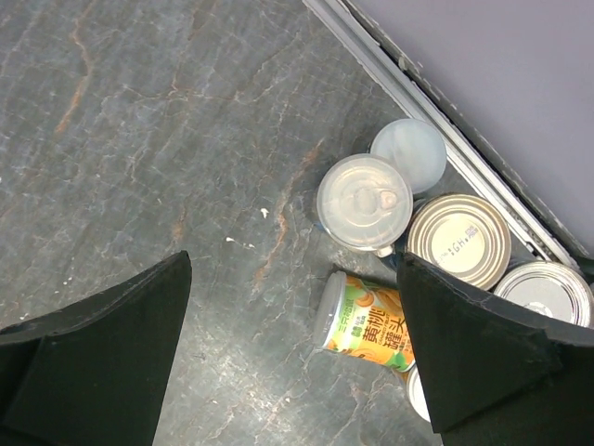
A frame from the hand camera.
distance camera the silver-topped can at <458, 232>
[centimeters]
Looking through the camera, the silver-topped can at <458, 232> is about 28.2cm away.
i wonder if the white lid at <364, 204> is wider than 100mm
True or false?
false
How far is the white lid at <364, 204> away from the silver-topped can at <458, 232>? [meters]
The segment joining the white lid at <364, 204> and the silver-topped can at <458, 232> has a length of 0.089m.
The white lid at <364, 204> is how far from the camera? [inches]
The z-distance from the camera to the white lid at <364, 204> is 9.8in.
